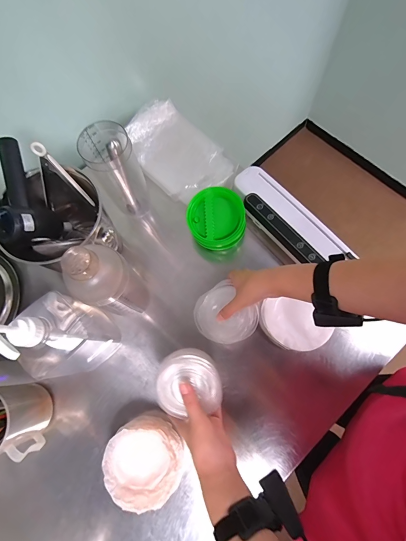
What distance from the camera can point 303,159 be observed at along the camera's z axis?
4.760 ft

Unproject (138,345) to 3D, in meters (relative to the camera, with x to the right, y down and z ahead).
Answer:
(-0.135, 0.157, 0.603)

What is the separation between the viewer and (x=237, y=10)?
2.555 feet

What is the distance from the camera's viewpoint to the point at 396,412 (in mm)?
415

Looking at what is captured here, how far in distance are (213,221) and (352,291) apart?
1.059 feet

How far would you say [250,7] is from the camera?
0.758m

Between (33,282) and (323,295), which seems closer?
(323,295)

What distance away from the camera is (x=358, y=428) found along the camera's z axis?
0.498 m

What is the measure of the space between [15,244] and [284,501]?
0.549 m

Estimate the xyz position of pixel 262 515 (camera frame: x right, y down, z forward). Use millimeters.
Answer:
(74, 305, 361)

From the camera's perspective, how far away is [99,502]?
0.524 meters

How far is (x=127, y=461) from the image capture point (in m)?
0.501

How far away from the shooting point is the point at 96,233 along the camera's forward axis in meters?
0.506

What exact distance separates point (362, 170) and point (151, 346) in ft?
4.869

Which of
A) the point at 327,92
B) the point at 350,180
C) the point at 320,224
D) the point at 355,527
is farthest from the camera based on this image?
the point at 350,180

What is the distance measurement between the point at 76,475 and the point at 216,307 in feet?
1.340

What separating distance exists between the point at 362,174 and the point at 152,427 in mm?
1553

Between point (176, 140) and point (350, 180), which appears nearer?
point (176, 140)

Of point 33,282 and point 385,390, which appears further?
point 33,282

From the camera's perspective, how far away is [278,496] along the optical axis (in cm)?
37.7

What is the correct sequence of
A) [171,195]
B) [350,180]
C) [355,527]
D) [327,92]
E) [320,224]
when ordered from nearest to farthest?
1. [355,527]
2. [320,224]
3. [171,195]
4. [327,92]
5. [350,180]

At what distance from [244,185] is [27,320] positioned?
484 mm

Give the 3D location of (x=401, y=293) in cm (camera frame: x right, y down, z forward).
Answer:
(22.5, 2.6, 32.9)
